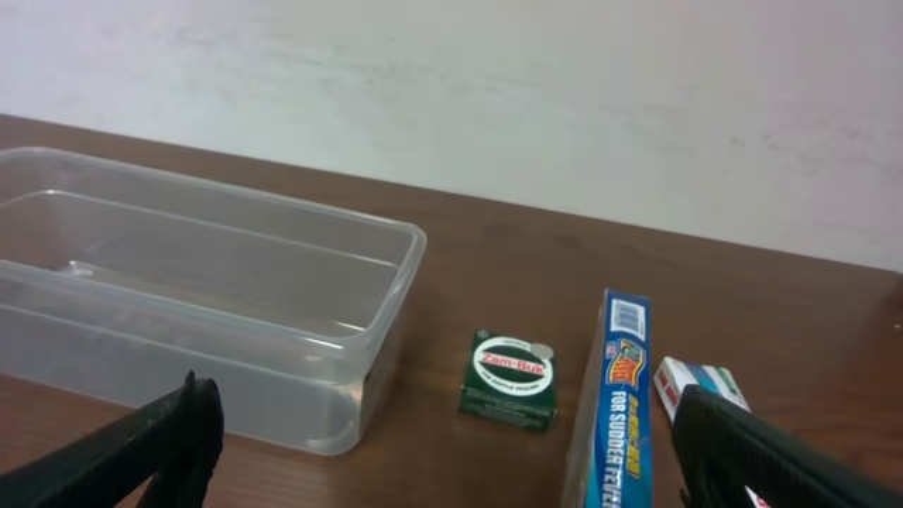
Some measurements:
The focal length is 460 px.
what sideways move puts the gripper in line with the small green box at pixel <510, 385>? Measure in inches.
My estimate is 1.6 in right.
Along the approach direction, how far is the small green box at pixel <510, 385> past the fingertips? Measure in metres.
Still 0.165 m.
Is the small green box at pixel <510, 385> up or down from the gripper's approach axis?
Shift down.
